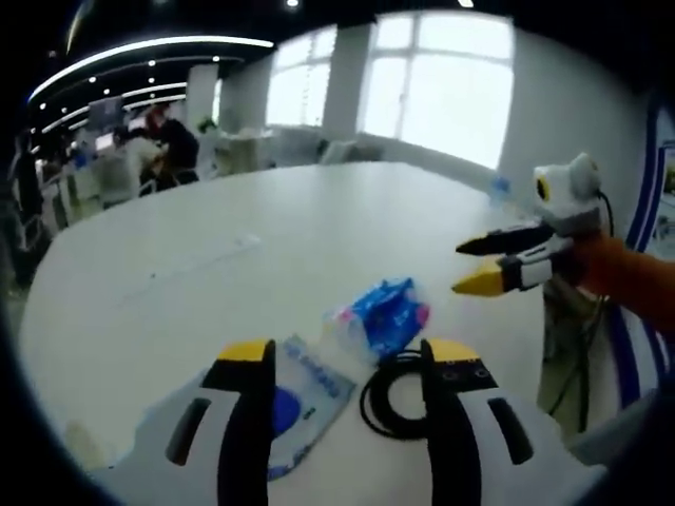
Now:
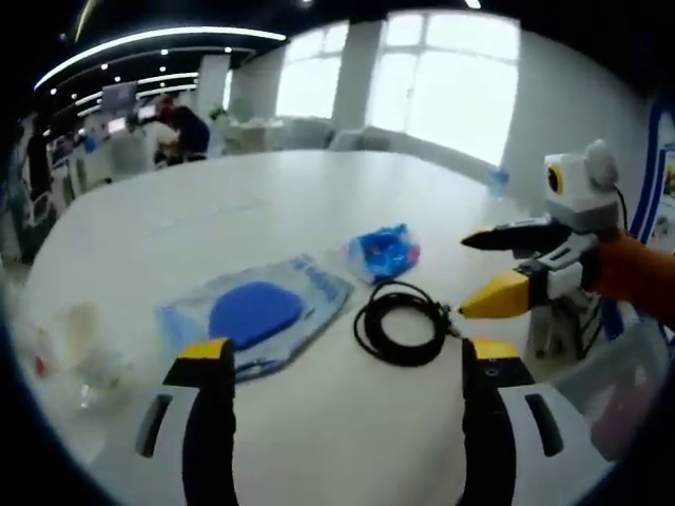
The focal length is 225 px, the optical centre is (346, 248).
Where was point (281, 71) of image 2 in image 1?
[270, 79]
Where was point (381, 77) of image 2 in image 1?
[372, 82]
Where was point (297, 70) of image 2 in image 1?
[286, 77]
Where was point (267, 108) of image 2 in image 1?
[257, 117]
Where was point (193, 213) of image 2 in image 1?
[172, 266]
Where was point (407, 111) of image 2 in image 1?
[400, 116]
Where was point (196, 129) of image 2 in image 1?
[185, 143]
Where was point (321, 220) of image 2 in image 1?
[314, 273]
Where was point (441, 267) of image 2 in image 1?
[451, 324]
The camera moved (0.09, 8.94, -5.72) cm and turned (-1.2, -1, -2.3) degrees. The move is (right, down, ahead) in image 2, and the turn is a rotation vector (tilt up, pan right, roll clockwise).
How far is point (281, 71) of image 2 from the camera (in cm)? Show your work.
Match in image 1: (270, 79)
Lens distortion: too large to triangulate
Depth ≈ 331.1 cm
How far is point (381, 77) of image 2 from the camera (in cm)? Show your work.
Match in image 1: (372, 82)
Lens distortion: too large to triangulate
Depth ≈ 221.3 cm
